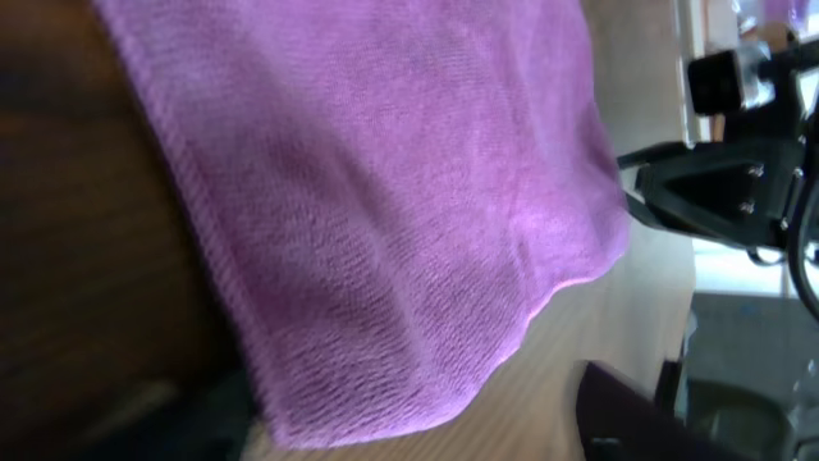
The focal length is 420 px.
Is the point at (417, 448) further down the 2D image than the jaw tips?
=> yes
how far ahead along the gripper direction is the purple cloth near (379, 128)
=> 6.0 cm
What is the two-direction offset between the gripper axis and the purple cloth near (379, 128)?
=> left: 1.0 cm, then up: 4.4 cm
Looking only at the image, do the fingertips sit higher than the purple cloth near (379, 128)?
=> no
